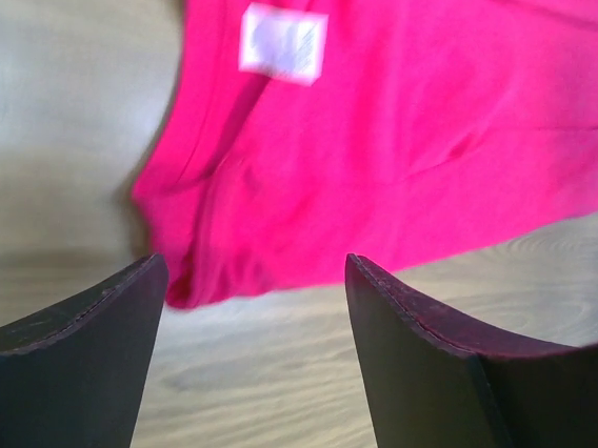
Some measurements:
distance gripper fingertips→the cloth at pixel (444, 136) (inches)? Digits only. 7.4
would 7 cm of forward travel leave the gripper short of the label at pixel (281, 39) Yep
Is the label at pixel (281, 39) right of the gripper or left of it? right
